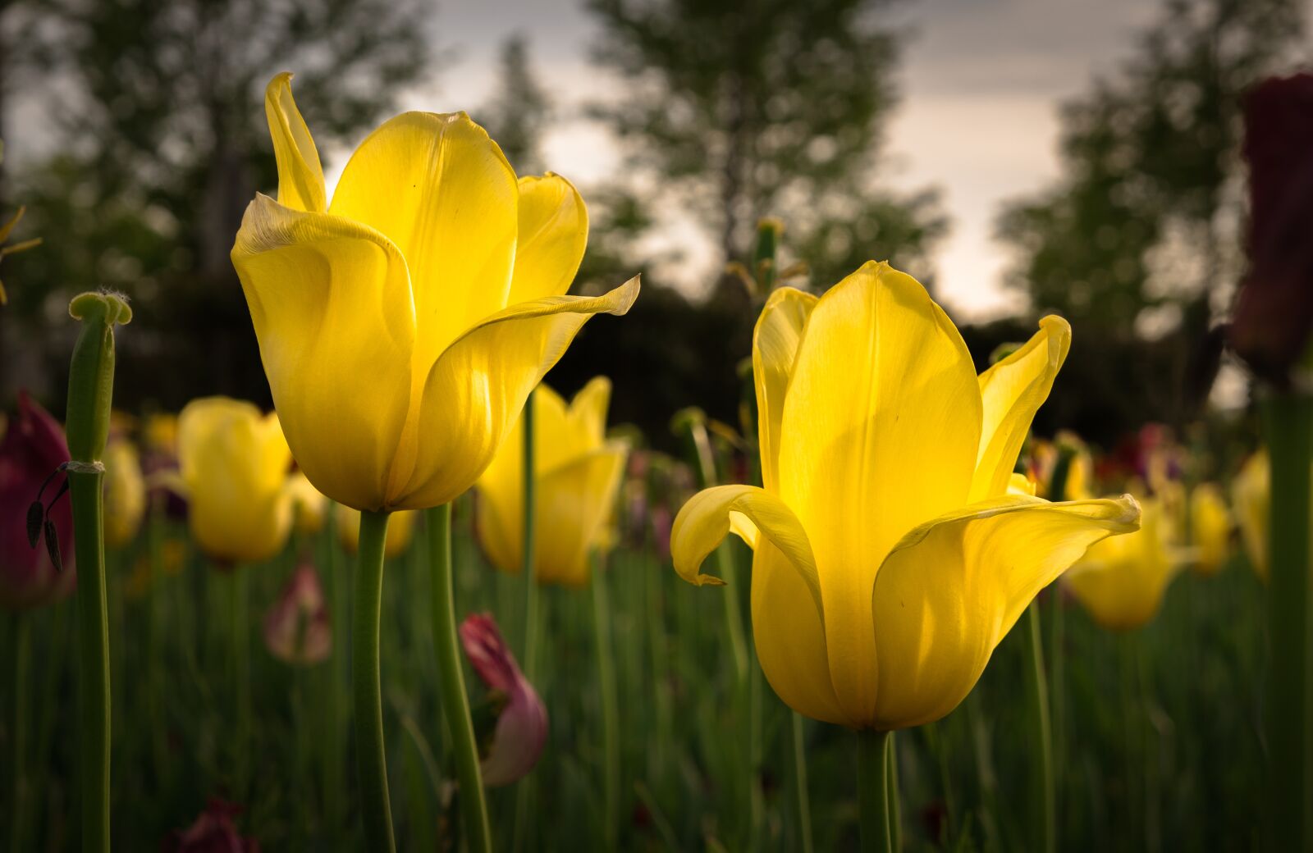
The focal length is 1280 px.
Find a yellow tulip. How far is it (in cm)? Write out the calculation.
Position in the image: (888, 503)
Edges: (880, 727), (899, 275)
Span in the image = √((899 - 880)² + (727 - 275)²) = 452 px
Physical span ≈ 8.4 cm
Distance from the camera = focal length · physical span / span in the image = 1280 · 8.4 / 452 = 23.8 cm
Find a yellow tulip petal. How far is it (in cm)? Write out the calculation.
Position in the image: (873, 444)
Edges: (850, 715), (893, 271)
Span in the image = √((893 - 850)² + (715 - 271)²) = 446 px
Physical span ≈ 8.3 cm
Distance from the camera = focal length · physical span / span in the image = 1280 · 8.3 / 446 = 23.8 cm
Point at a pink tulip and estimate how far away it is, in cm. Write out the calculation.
Position in the image: (510, 701)
Edges: (483, 613), (522, 776)
Span in the image = √((522 - 483)² + (776 - 613)²) = 168 px
Physical span ≈ 4.2 cm
Distance from the camera = focal length · physical span / span in the image = 1280 · 4.2 / 168 = 32.0 cm
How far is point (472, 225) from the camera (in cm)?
25.7
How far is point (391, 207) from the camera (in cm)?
26.0
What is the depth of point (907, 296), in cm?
23.5
